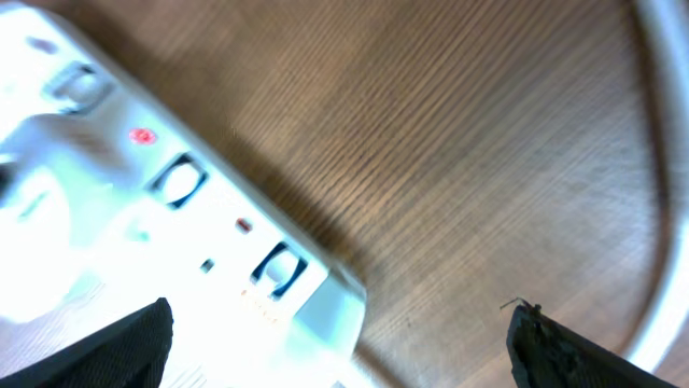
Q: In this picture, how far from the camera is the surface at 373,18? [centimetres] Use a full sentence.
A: Relative to the camera, the surface at 373,18 sits at a depth of 14.4 centimetres.
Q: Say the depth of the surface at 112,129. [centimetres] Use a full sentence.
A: Seen from the camera, the surface at 112,129 lies at a depth of 13.8 centimetres.
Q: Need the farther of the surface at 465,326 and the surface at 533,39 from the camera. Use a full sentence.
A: Between the surface at 465,326 and the surface at 533,39, the object deeper in the scene is the surface at 465,326.
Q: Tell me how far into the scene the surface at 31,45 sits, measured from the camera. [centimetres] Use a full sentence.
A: The z-distance from the camera to the surface at 31,45 is 13.7 centimetres.
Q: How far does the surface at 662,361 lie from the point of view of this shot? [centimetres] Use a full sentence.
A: The z-distance from the camera to the surface at 662,361 is 15.3 centimetres.
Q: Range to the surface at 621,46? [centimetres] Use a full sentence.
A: The z-distance from the camera to the surface at 621,46 is 13.6 centimetres.
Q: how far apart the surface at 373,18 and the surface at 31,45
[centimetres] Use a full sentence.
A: The surface at 31,45 lies at a distance from the surface at 373,18 of about 13.7 centimetres.
